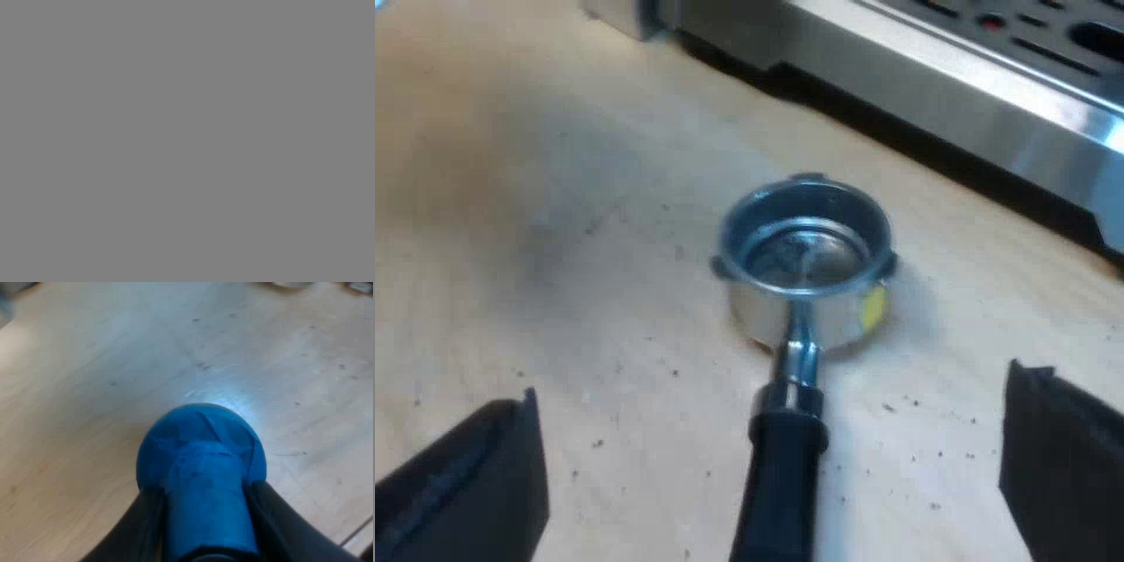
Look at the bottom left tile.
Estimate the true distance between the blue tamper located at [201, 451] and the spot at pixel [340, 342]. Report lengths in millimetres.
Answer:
Around 188 mm.
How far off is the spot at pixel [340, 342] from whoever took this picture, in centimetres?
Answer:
Depth: 25.4 cm.
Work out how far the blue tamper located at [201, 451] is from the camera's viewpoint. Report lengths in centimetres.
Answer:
Estimated at 11.4 cm.
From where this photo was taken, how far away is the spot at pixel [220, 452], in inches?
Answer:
The depth is 4.5 in.
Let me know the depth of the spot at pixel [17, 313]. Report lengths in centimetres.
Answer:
About 23.1 cm from the camera.
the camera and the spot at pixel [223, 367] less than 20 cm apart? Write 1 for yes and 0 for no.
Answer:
0
